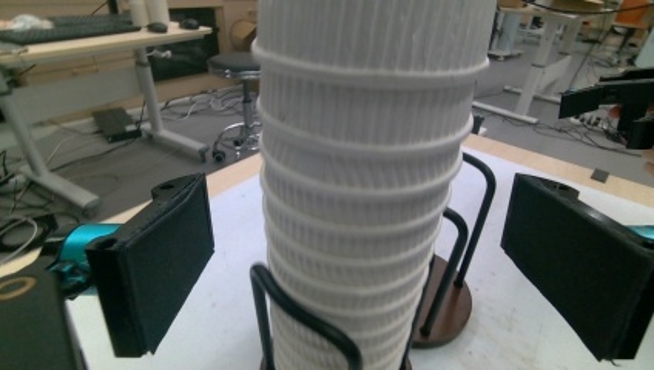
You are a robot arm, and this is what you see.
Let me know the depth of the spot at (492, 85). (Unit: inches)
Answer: Approx. 127.2 in
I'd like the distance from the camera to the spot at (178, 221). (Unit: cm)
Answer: Approx. 7.9 cm
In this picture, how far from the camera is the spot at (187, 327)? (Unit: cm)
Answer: Approx. 26.9 cm
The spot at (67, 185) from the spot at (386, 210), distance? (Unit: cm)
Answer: Approx. 168.7 cm
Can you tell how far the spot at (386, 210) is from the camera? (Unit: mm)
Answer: Approx. 108 mm
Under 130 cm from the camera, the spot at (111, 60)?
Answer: No
